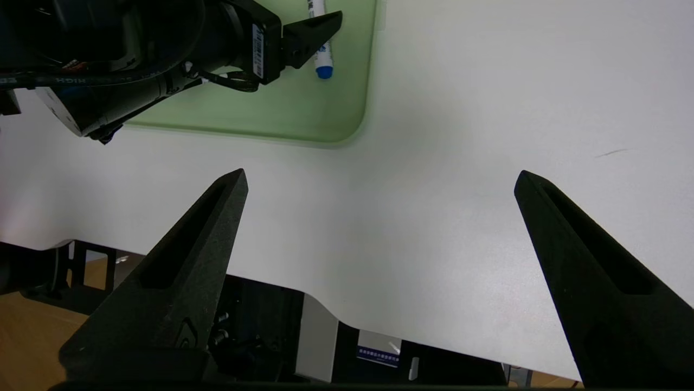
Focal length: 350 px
Query: How long would a straight line from point (347, 234) to the worktop at (434, 228) be?
Result: ~8.0 cm.
Query: Which is further off, point (654, 319) or point (568, 45)?
Result: Point (568, 45).
Query: Tell me the distance from the camera to point (276, 61).
Result: ~26.1 cm.
Query: What is the distance between point (568, 45) and point (276, 61), measured point to point?
Result: ~23.0 cm.
